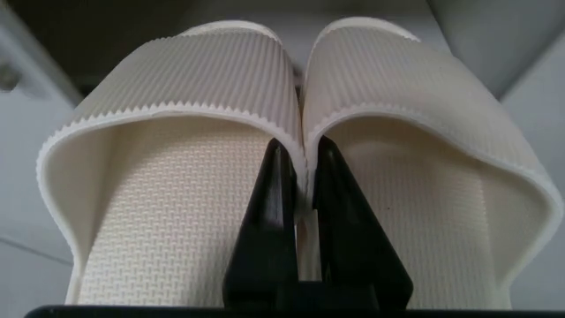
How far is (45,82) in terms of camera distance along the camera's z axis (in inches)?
10.11

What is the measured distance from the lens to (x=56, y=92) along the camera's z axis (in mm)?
260

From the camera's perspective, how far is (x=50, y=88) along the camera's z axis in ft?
0.85
